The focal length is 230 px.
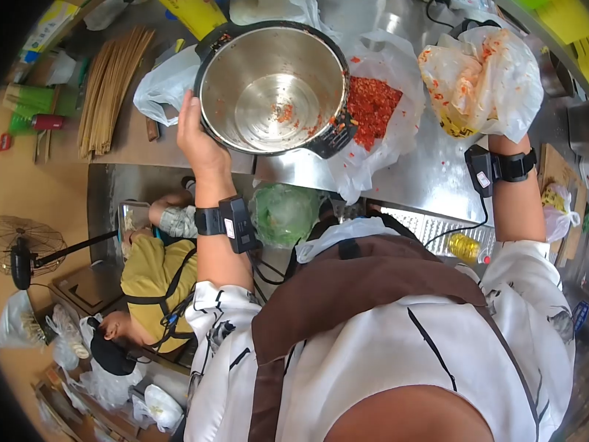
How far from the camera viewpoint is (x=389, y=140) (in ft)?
1.138

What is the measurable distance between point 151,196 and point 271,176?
3.839ft

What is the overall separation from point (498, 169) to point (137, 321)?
966mm

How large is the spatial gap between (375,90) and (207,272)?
0.427 meters

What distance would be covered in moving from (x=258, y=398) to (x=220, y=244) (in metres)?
0.206

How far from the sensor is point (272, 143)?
46.0cm

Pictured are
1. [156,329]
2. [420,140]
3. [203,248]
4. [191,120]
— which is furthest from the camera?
[156,329]

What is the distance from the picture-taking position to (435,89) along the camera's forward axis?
0.686ft

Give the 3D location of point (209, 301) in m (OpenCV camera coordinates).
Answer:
(-0.118, 0.108, 0.281)

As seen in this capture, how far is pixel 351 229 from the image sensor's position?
1.401ft

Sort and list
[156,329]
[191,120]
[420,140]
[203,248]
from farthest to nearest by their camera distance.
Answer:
[156,329]
[420,140]
[203,248]
[191,120]

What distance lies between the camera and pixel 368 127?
39.0 centimetres

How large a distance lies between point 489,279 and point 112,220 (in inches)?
83.37

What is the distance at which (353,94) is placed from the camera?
38.6 centimetres

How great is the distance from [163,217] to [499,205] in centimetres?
111.1

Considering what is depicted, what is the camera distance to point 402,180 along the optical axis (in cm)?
46.7

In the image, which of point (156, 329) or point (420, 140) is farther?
point (156, 329)

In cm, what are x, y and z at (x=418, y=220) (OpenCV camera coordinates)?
(78.8, -0.7, 129.5)

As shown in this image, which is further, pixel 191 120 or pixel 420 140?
pixel 420 140

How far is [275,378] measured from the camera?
0.158 m

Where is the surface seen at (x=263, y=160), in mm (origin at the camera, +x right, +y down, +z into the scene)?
(-75, -144, 533)

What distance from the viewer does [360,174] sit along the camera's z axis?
1.151 feet
